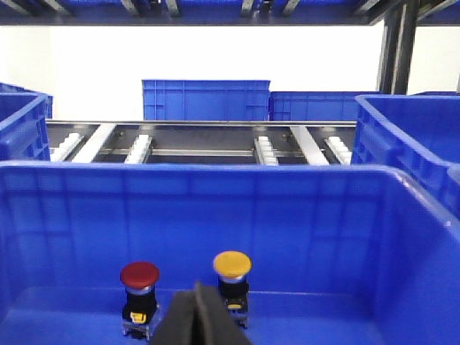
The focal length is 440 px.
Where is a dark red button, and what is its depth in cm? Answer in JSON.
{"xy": [139, 275], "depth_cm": 43.1}
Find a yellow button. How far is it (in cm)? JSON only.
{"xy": [230, 263], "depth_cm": 44.1}
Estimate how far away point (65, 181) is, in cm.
46.5
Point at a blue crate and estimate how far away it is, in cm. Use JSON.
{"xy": [170, 99], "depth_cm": 150.4}
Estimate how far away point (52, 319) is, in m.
0.480
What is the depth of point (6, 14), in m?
2.008
